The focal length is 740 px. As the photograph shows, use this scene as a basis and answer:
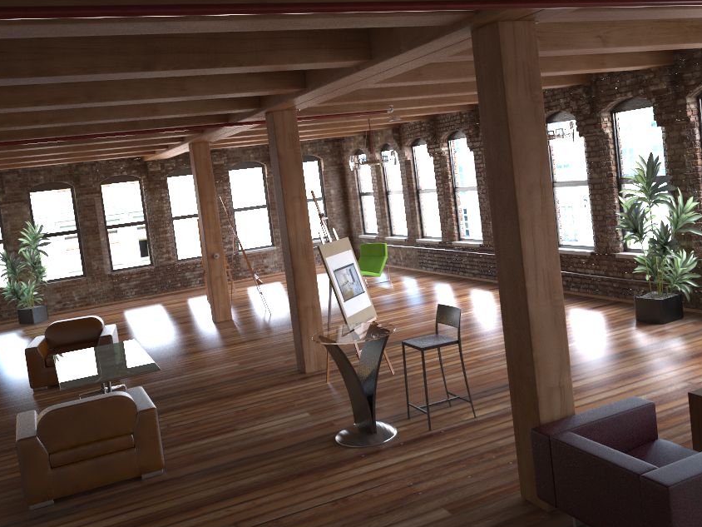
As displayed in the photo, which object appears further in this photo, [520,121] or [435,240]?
[435,240]

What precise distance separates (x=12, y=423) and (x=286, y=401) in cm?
309

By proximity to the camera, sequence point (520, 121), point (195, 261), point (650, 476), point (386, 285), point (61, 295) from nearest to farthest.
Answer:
point (650, 476) → point (520, 121) → point (386, 285) → point (61, 295) → point (195, 261)

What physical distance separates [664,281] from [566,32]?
4.10 m

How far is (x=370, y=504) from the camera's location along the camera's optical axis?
5174 millimetres

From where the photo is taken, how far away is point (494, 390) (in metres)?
7.28

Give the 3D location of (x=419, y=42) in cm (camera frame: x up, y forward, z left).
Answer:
(151, 496, -47)

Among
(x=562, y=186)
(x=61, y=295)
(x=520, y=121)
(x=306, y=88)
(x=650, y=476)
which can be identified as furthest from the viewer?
(x=61, y=295)

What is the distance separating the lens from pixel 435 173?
1459cm

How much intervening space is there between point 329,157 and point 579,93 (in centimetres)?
915

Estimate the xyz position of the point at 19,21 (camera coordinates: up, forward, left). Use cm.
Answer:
(110, 332, 150)

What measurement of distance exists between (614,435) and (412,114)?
338 inches

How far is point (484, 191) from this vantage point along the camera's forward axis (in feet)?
43.1

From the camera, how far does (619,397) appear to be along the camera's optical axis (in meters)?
6.63

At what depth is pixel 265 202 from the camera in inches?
716

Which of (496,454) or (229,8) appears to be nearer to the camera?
(229,8)

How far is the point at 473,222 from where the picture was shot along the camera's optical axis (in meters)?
13.9

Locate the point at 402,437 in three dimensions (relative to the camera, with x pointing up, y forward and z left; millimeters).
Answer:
(-1472, 6344, -436)

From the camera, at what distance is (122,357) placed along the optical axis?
824 centimetres

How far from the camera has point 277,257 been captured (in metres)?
18.2

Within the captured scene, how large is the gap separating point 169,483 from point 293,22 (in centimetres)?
387

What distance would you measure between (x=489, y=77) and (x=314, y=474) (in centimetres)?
328

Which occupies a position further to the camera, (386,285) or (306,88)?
(386,285)
